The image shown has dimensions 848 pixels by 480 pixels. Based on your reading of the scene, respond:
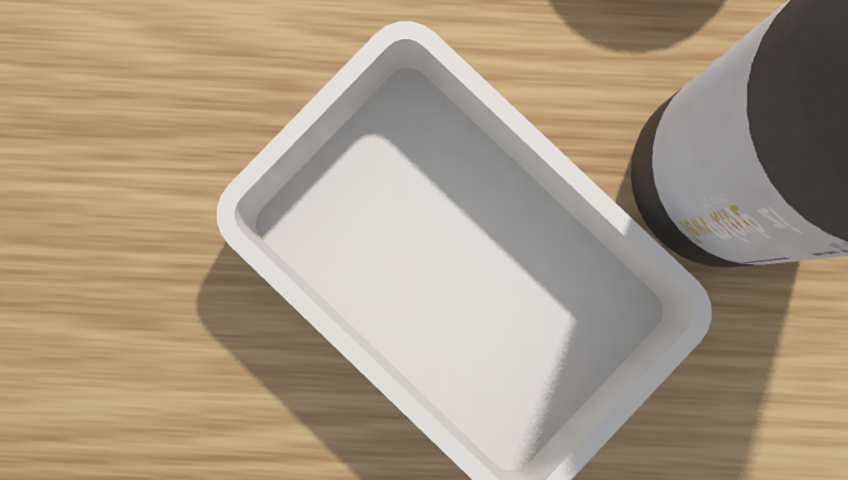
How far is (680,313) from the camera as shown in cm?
38.3

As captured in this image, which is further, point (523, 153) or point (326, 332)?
point (523, 153)

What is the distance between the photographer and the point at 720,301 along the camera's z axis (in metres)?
0.414

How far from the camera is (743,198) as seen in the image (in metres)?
0.293

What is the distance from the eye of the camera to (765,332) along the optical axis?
414 millimetres

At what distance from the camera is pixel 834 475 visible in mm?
411

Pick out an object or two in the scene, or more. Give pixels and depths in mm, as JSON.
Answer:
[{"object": "tray", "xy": [463, 262], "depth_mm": 412}]

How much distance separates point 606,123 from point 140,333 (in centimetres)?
20.7

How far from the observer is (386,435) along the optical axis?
0.411 meters

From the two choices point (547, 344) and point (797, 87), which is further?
point (547, 344)

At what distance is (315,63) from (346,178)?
0.049 meters

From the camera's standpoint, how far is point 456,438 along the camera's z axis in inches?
14.33

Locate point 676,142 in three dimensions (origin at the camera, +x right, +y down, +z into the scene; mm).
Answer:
(84, -32, 342)

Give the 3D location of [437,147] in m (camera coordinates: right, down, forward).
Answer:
(0.005, -0.037, 0.415)

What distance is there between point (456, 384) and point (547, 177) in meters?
0.090

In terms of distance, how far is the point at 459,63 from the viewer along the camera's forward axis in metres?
0.370

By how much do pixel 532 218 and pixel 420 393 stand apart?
8.3 centimetres
